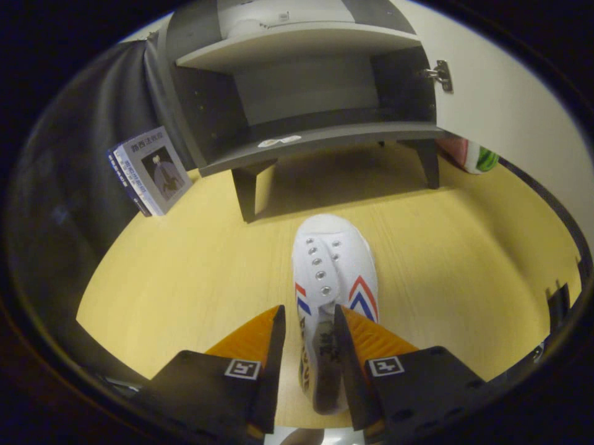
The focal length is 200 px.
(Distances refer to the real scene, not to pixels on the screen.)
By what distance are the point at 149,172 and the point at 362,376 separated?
1.902ft

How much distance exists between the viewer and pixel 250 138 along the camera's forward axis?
0.31 m

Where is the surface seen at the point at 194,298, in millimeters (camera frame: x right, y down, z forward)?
(-142, 116, 234)

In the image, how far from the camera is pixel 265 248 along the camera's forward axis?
27.8cm

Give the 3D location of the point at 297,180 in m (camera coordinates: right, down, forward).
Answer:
(0.000, -0.097, 0.395)

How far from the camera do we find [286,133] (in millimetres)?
281

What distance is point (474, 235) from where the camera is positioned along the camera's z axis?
0.20 meters

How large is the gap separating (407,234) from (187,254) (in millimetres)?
341

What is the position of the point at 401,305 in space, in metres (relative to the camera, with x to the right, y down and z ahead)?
(0.104, 0.095, 0.167)

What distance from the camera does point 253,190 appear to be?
30.5cm

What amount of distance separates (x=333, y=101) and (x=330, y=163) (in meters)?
0.20

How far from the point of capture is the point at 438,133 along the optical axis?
0.643 feet

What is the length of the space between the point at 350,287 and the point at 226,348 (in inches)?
4.27

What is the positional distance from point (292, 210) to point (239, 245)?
0.11 metres

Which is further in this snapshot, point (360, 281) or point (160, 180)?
point (160, 180)

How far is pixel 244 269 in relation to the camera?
10.09 inches

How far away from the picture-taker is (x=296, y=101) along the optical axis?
0.41m

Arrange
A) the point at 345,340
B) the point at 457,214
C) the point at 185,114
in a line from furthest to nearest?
the point at 457,214 > the point at 185,114 > the point at 345,340

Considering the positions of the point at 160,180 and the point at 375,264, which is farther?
the point at 160,180

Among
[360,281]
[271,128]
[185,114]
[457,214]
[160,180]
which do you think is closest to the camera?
[360,281]

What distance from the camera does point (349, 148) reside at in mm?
472

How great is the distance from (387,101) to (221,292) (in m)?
0.54

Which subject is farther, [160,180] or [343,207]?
[160,180]
